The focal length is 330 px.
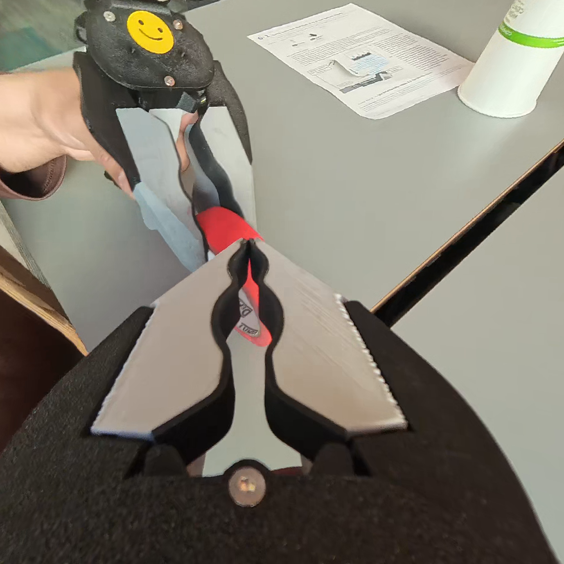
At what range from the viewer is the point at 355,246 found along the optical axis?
30.3cm

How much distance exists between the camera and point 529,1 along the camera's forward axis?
1.139 ft

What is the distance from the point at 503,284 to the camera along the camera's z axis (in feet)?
0.957

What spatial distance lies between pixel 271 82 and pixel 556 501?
0.491 meters

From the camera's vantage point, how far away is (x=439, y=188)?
0.348 meters

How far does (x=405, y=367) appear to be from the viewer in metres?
0.081

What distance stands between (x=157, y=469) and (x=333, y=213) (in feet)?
0.959

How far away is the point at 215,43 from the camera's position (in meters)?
0.492

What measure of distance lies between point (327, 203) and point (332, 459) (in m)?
0.292

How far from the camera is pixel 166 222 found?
171 millimetres

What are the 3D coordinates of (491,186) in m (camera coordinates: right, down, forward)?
(0.207, -0.097, 0.354)

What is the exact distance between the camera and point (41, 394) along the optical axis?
0.718ft

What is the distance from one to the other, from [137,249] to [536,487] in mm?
328

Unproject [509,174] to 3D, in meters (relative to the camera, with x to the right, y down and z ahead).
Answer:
(0.232, -0.112, 0.365)

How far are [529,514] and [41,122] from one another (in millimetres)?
306

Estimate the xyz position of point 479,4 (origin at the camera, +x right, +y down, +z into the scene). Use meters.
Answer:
(0.334, -0.477, 0.595)

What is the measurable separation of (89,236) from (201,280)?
0.801ft

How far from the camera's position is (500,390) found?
0.805ft
